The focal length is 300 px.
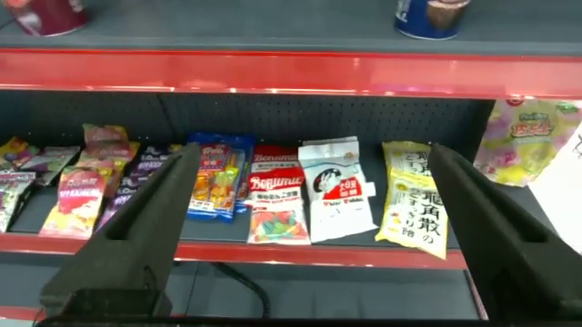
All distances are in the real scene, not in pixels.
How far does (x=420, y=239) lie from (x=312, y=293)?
0.466 m

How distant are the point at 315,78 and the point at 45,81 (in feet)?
0.901

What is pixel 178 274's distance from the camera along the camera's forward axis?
0.955m

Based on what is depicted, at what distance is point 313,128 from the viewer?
2.471 feet

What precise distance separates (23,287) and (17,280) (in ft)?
0.123

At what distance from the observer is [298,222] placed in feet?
2.011

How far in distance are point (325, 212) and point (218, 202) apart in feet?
0.735

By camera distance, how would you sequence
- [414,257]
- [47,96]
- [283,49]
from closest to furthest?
[283,49] < [414,257] < [47,96]

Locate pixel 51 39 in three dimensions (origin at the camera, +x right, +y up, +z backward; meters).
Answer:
(-0.243, 0.131, -0.305)

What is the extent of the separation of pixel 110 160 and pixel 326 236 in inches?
21.50

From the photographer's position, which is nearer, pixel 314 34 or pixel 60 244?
pixel 314 34

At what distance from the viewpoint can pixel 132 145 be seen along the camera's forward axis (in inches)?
30.38

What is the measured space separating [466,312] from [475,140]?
0.534m

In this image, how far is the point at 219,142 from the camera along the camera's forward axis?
744mm

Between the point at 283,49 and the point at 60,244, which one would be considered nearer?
the point at 283,49

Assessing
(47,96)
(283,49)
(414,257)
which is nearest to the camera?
(283,49)

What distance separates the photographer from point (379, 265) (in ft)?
2.011

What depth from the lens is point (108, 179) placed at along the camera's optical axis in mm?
675

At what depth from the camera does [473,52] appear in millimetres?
281

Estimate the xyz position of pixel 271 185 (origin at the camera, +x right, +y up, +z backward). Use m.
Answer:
(-0.039, -0.041, -0.645)

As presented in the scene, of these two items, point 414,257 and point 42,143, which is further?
point 42,143

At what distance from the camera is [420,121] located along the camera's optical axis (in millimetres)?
723

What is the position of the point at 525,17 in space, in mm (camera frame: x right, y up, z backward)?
(255, 163, -323)
